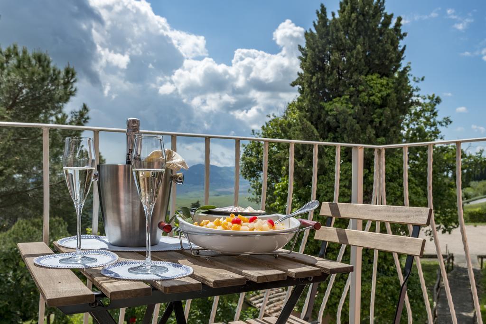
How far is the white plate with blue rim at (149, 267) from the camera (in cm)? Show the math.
Edge pixels: (100, 270), (193, 270)
Real size ~ 20.3 cm
Apparent size = 193 - 100 = 93 px
Focal length ~ 390 px
Depth = focal length * real size / apparent size = 390 * 20.3 / 93 = 85.1 cm
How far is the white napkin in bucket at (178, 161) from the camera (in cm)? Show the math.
Edge pixels: (166, 166), (188, 166)
Real size ~ 7.0 cm
Apparent size = 188 - 166 = 22 px
Depth = focal length * real size / apparent size = 390 * 7.0 / 22 = 124.1 cm
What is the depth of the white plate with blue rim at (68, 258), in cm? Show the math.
Edge pixels: (33, 261), (118, 258)
Real size ~ 21.1 cm
Apparent size = sqrt((118 - 33)**2 + (261 - 258)**2) = 85 px
Depth = focal length * real size / apparent size = 390 * 21.1 / 85 = 96.8 cm
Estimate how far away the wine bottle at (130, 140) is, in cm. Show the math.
Edge pixels: (131, 117), (130, 164)
Real size ~ 14.6 cm
Apparent size = sqrt((131 - 130)**2 + (164 - 117)**2) = 47 px
Depth = focal length * real size / apparent size = 390 * 14.6 / 47 = 121.1 cm
